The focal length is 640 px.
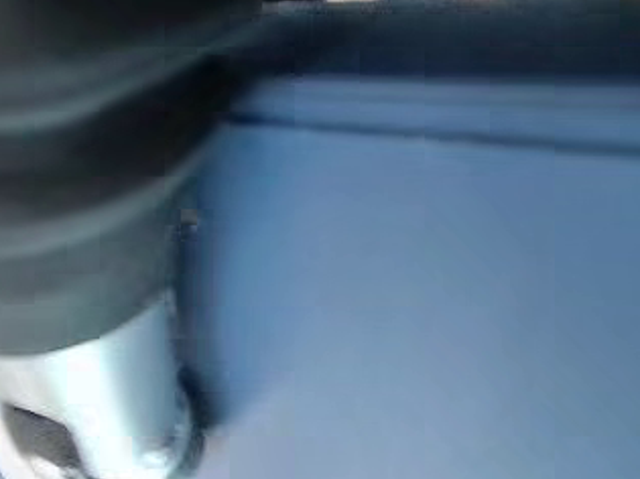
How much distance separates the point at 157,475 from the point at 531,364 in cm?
7.8

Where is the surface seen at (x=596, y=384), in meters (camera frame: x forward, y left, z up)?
(0.079, -0.033, -0.018)

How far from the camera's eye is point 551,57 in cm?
7.3

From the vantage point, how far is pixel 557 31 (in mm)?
79

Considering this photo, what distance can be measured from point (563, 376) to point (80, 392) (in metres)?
0.065

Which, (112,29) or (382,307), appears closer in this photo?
(112,29)

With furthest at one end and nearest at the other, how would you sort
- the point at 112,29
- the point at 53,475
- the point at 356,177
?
the point at 53,475, the point at 356,177, the point at 112,29

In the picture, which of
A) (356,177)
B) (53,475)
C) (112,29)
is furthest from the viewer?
(53,475)

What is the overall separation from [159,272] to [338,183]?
0.027m

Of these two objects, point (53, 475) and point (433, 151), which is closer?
point (433, 151)

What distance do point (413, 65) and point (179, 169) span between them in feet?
0.097

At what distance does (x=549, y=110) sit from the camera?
6.8cm

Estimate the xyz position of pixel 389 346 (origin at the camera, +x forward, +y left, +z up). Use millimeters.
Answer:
(92, -10, -15)

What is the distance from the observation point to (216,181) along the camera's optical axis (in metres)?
0.094

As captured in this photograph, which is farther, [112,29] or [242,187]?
[242,187]

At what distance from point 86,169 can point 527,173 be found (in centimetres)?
4.7

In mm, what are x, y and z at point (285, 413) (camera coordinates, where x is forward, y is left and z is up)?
(112, 6, -31)

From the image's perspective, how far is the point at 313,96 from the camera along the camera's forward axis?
8.0 cm

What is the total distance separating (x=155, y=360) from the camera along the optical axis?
0.096 meters

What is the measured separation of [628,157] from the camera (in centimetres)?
6.6

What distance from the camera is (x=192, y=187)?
0.097m

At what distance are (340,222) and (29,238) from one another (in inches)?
1.54

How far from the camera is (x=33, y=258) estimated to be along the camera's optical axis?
7.1 cm
